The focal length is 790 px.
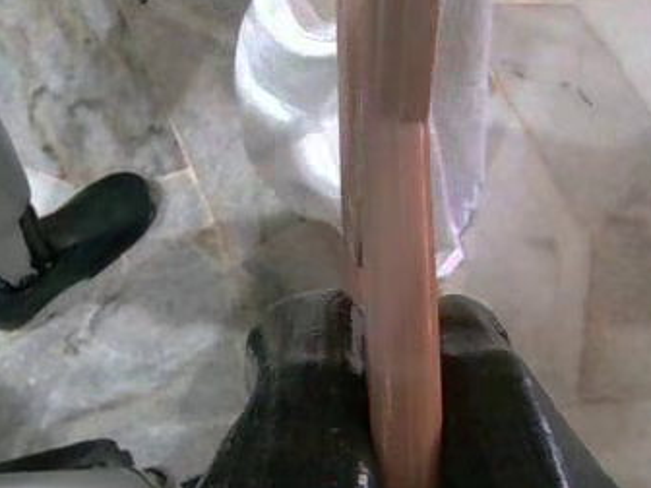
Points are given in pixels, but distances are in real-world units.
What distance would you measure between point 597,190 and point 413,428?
2.434 ft

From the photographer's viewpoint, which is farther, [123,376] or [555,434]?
[123,376]

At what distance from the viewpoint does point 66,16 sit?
0.789 metres

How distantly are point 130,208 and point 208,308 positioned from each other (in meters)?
0.112

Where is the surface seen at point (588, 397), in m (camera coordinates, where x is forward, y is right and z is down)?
(0.702, 0.243, 0.143)

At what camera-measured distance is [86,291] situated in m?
0.722

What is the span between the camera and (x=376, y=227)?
0.217 ft

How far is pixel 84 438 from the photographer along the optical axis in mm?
689

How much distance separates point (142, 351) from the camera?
2.315 feet

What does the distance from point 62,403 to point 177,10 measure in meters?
0.389

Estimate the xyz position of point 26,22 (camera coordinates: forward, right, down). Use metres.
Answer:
(0.789, -0.286, -0.210)

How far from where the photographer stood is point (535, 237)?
0.742 m

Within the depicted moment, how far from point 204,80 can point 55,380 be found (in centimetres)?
31.2

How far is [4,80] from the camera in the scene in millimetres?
774

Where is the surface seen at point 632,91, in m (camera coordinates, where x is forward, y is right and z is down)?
(0.782, 0.308, -0.151)

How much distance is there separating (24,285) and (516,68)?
19.91 inches

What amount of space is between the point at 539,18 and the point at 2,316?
0.588m

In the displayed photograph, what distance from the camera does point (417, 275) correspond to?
0.065 metres

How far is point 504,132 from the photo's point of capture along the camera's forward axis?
77.1 centimetres

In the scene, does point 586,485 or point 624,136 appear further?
point 624,136

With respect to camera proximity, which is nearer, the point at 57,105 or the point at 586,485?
the point at 586,485
